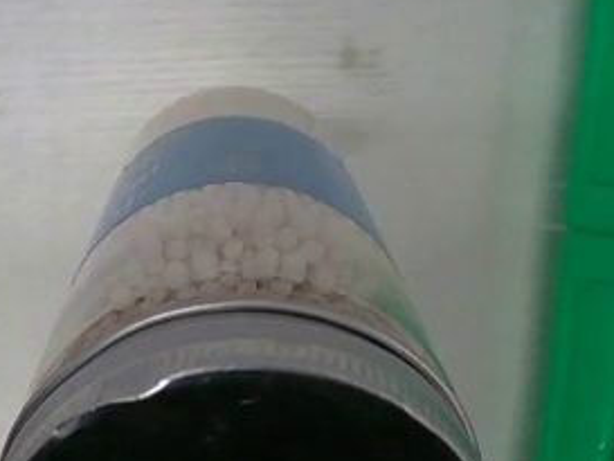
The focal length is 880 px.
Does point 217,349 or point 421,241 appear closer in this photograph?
point 217,349

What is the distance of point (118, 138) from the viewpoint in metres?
0.33

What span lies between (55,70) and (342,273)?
9.26 inches

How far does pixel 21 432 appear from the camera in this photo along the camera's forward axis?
0.10 metres

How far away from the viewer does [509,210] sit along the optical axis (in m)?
0.34

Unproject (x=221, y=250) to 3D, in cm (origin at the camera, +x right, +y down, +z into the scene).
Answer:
(-1.1, 0.3, 11.8)

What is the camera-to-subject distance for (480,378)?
34.7 centimetres

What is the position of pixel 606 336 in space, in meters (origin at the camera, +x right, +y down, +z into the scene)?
(0.103, 0.036, 0.302)

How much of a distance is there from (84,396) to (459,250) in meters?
0.27

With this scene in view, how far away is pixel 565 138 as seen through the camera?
34.1cm

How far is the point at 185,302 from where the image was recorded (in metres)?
0.10

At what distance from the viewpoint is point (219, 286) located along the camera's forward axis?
10.6 cm

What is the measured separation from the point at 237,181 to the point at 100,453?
0.227ft

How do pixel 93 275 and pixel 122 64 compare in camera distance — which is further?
pixel 122 64

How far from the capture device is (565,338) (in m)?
0.31

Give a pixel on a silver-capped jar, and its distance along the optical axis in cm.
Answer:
[241,248], 11.9 cm

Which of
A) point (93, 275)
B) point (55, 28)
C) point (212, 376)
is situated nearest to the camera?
point (212, 376)

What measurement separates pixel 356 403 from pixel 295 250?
0.04m
